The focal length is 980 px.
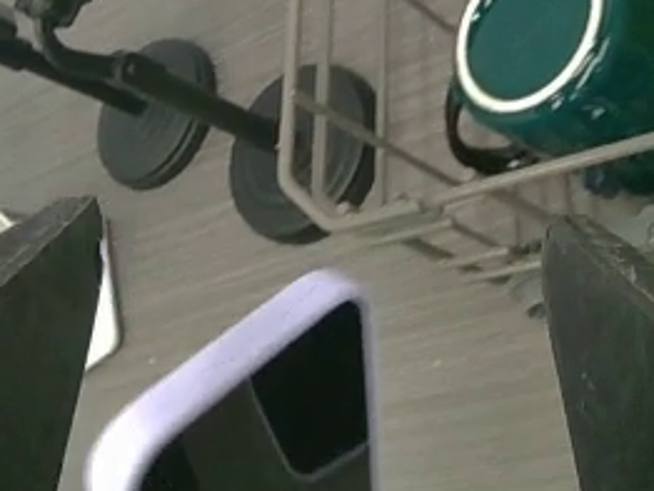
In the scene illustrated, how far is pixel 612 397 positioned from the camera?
0.117 m

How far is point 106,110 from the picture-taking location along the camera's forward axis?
2.348ft

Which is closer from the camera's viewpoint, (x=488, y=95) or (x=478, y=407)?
(x=488, y=95)

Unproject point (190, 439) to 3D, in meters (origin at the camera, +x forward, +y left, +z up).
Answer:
(0.201, 0.027, -0.038)

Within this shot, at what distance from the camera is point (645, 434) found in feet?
0.344

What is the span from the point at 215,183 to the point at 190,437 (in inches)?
17.77

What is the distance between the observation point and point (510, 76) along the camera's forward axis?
0.359m

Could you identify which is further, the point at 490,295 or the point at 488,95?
the point at 490,295

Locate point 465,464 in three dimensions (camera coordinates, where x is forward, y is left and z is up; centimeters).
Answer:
(47.6, -6.5, -10.2)

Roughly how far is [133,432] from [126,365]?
468mm

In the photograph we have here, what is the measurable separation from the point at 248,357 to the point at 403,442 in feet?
1.004

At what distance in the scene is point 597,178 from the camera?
372 mm

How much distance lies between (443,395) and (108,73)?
0.751ft

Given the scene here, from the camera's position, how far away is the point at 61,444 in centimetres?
13.7

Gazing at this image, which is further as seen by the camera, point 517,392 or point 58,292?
point 517,392

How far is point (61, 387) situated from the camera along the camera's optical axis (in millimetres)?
135

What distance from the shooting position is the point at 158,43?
701 millimetres

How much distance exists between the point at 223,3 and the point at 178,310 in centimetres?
22.0

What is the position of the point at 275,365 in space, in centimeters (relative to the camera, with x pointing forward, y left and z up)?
(21.4, 1.1, -2.5)

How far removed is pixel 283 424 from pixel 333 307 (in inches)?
1.11

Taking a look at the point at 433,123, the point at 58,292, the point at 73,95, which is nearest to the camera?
the point at 58,292

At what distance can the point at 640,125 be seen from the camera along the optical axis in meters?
0.355

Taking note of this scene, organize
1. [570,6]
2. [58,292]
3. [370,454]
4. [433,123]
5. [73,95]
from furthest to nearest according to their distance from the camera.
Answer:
[73,95] > [433,123] > [570,6] > [370,454] > [58,292]
